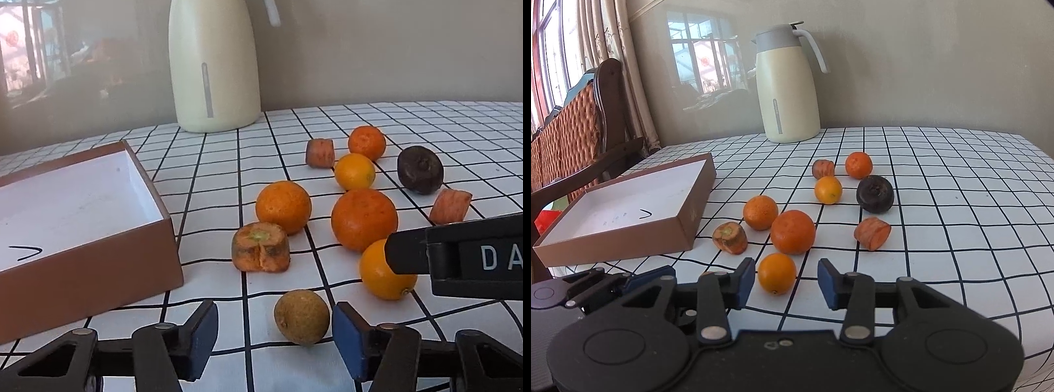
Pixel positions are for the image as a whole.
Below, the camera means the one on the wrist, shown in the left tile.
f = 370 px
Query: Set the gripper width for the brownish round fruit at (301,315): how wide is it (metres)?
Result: approx. 0.027m
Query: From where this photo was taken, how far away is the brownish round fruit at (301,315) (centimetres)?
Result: approx. 16.1cm
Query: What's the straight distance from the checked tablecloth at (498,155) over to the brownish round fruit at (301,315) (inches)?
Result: approx. 14.0in
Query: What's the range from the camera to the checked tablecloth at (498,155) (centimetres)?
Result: approx. 37.9cm
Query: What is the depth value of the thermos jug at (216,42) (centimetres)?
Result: approx. 46.8cm
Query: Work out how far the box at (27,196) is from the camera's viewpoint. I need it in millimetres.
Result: approx. 324mm
